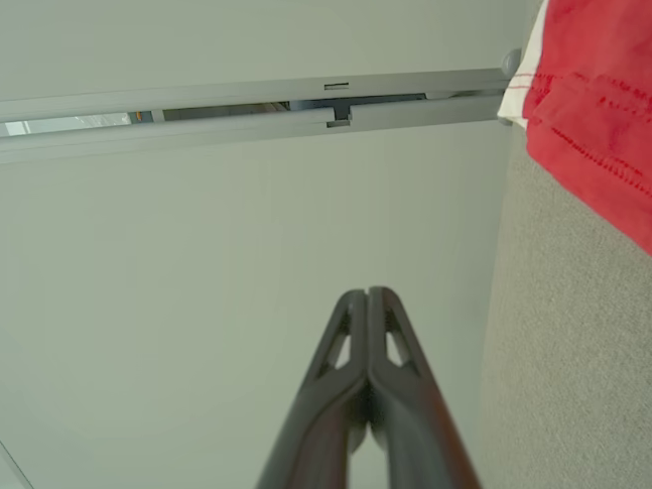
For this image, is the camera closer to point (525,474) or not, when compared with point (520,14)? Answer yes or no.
yes
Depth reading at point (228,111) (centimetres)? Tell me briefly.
The camera sees point (228,111) at a depth of 75.1 centimetres.
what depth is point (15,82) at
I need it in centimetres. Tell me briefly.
From the lens, point (15,82) is about 70.9 centimetres away.
